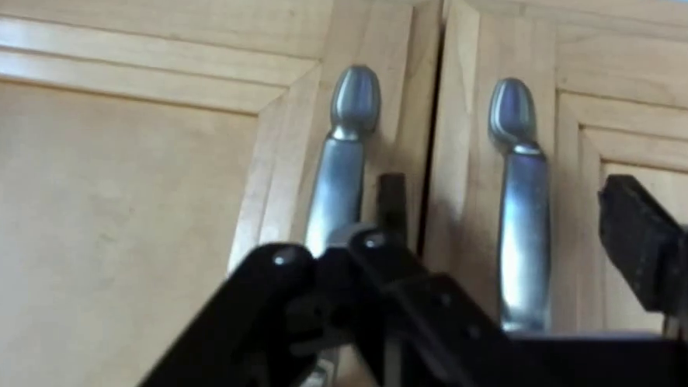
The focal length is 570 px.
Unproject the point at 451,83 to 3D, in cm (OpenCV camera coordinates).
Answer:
(3.7, -3.8, 19.1)

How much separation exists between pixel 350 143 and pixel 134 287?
8.0 centimetres

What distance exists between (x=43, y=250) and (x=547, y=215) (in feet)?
0.49

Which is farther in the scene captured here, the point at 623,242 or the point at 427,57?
the point at 427,57

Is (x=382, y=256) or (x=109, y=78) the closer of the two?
(x=382, y=256)

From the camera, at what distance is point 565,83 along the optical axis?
186 millimetres

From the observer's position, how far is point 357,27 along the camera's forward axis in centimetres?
19.4

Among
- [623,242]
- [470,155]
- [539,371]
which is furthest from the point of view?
[470,155]

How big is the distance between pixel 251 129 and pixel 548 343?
0.13 meters

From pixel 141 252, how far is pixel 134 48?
67mm

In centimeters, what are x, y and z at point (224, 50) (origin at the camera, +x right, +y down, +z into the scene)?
(-4.0, -4.8, 19.4)

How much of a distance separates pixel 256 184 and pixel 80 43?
0.07m

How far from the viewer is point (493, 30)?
19.2 centimetres

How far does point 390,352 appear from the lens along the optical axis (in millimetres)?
106

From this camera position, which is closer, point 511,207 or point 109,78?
point 511,207

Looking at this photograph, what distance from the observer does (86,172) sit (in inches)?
7.53

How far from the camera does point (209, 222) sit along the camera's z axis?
0.19 metres

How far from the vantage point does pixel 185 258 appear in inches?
7.24

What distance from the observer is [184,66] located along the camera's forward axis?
19.5 cm

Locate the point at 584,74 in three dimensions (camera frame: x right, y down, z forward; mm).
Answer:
(83, -41, 187)

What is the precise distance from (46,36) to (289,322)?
14.3 cm

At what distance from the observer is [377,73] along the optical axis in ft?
0.62

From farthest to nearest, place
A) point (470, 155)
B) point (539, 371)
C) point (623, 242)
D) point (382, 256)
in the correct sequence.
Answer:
point (470, 155) → point (623, 242) → point (382, 256) → point (539, 371)
